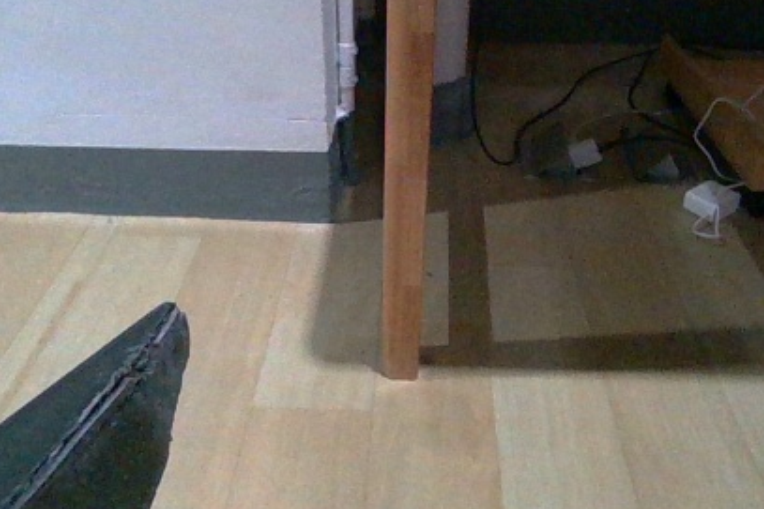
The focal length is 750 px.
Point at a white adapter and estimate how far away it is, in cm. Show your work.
Pixel: (712, 201)
Opposite edges: (690, 192), (732, 211)
Apparent span = √((732 - 690)² + (211 - 192)²) = 46 px
Real span ≈ 6.5 cm
Depth = focal length · real span / apparent span = 750 · 6.5 / 46 = 106.0 cm
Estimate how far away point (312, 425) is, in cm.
74.3
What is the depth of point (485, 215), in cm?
106.8
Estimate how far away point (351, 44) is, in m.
0.900
